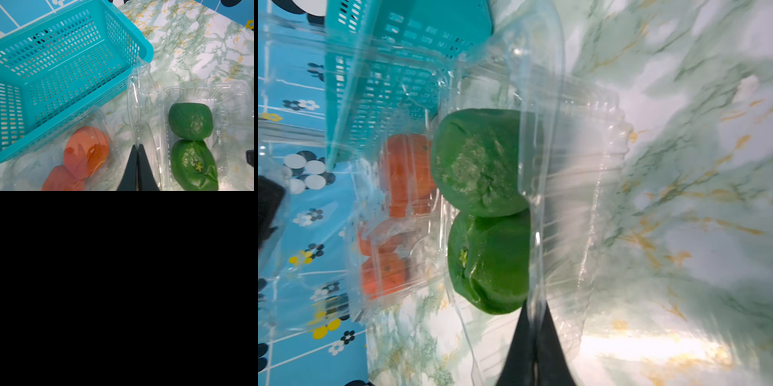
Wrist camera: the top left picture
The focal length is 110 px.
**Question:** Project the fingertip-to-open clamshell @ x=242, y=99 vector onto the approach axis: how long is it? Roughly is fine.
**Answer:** Around 147 millimetres to go.

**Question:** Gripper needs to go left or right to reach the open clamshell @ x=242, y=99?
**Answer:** It's right for the open clamshell @ x=242, y=99.

